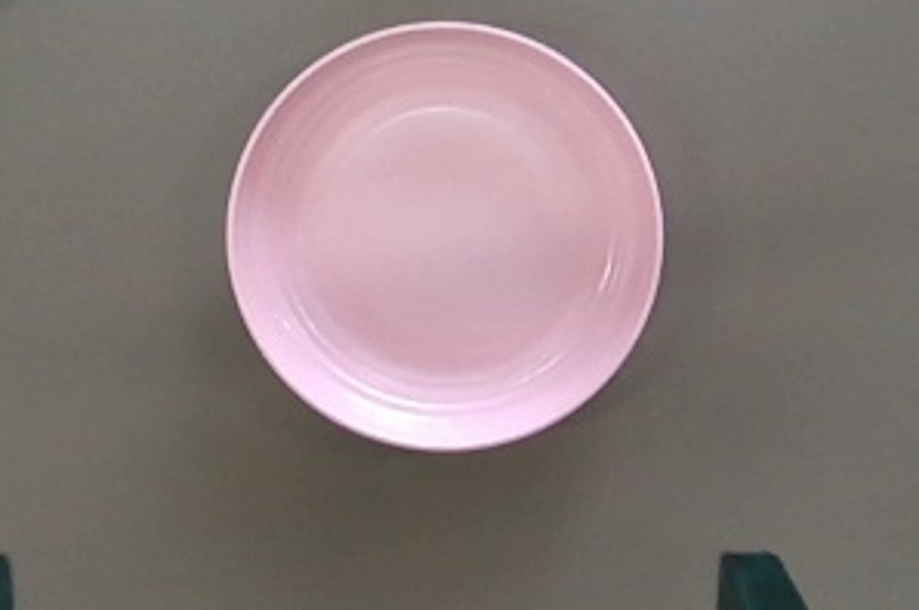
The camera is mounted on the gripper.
The pink plate @ (x=445, y=201) less wide than 10 centimetres? True or false?
=> False
